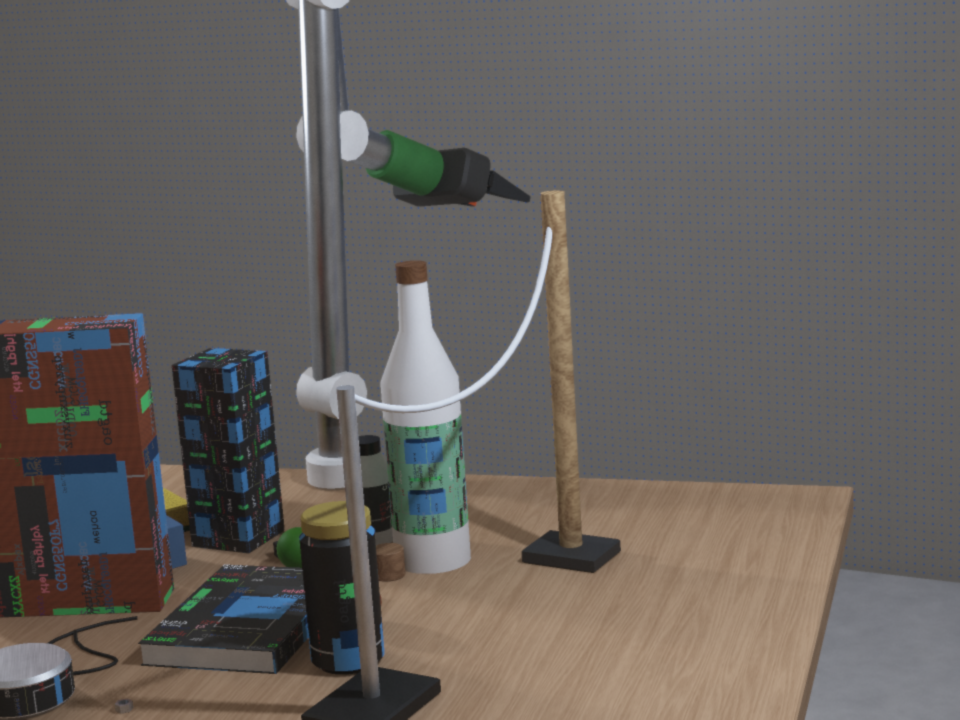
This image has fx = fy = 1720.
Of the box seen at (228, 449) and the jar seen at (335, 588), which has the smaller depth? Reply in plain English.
The jar, it seems.
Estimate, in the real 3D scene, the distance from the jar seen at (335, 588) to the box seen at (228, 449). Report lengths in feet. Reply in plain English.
Approximately 1.1 feet.
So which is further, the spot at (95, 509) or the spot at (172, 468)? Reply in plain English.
My answer is the spot at (172, 468).
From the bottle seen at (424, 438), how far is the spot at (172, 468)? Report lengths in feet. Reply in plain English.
1.7 feet
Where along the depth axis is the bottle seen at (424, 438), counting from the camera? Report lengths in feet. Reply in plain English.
5.4 feet from the camera.
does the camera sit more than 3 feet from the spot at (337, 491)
Yes
